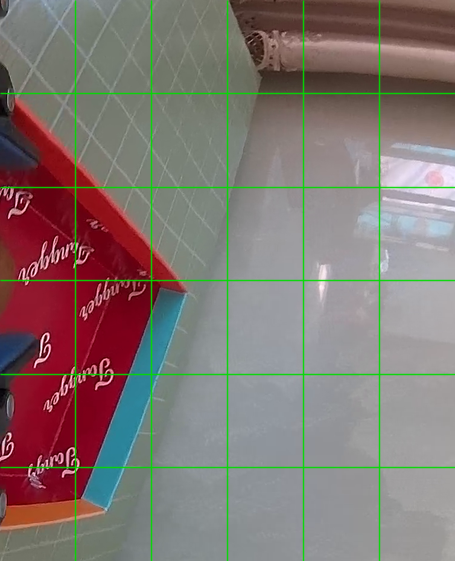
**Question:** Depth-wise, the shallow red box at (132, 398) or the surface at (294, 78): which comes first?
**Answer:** The shallow red box at (132, 398).

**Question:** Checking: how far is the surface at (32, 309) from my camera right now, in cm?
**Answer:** 24.2 centimeters.

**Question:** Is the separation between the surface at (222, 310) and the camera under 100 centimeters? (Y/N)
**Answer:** Y.

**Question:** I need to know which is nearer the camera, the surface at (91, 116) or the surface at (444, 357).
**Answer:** The surface at (91, 116).

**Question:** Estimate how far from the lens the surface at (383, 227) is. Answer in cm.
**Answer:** 52.1 centimeters.

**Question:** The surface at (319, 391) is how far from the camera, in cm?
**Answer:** 47.5 centimeters.

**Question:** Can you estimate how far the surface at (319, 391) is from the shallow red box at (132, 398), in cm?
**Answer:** 25.1 centimeters.

